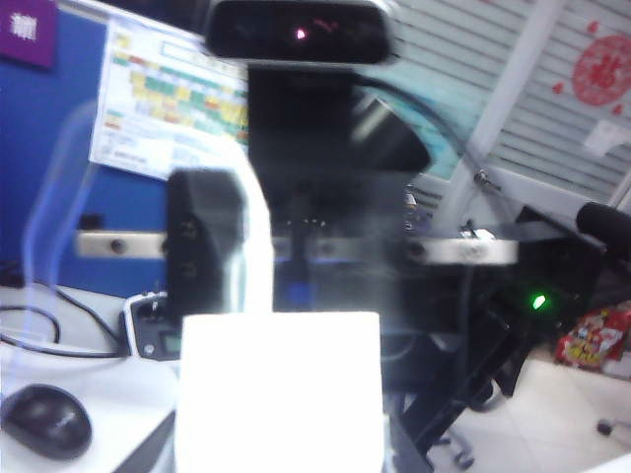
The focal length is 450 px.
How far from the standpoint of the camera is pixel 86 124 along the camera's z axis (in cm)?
63.4

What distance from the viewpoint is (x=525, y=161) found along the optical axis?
1953 millimetres

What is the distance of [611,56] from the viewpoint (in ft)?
5.814

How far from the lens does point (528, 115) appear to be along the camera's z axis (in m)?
1.863

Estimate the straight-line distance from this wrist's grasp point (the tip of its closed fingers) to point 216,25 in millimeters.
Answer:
114

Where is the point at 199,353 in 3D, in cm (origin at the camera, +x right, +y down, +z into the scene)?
(-2.3, 2.2, 8.4)

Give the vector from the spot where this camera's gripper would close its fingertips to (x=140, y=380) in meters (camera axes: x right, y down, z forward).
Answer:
(-0.232, 0.151, 0.497)

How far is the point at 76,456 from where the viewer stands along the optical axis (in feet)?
1.550

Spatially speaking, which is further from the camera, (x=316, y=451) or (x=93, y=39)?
(x=93, y=39)

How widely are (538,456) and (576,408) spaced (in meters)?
0.509

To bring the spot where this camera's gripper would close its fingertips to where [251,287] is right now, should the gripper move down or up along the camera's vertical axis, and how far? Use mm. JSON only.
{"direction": "up", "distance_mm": 26}

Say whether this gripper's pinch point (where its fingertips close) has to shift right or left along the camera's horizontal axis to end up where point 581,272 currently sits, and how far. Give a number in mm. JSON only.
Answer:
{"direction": "right", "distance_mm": 236}

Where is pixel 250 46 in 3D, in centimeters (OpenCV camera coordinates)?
(-2.3, -6.0, 14.2)

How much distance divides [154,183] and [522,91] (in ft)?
5.348

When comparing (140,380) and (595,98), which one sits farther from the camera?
(595,98)

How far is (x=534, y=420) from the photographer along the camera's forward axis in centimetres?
193.1

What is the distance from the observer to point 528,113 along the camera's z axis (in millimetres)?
1859

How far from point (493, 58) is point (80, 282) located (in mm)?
1653

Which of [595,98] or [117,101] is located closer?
[117,101]

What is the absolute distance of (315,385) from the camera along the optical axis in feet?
0.275

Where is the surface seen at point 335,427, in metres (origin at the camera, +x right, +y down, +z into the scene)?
(0.002, 0.036, 0.084)

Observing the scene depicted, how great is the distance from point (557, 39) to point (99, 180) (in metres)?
1.764

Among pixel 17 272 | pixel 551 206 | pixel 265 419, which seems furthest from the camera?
pixel 551 206

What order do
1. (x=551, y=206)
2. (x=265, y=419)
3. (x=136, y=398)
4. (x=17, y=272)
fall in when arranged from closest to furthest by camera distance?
(x=265, y=419) < (x=136, y=398) < (x=17, y=272) < (x=551, y=206)

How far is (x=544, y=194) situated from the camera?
2023 millimetres

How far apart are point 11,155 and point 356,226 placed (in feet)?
2.190
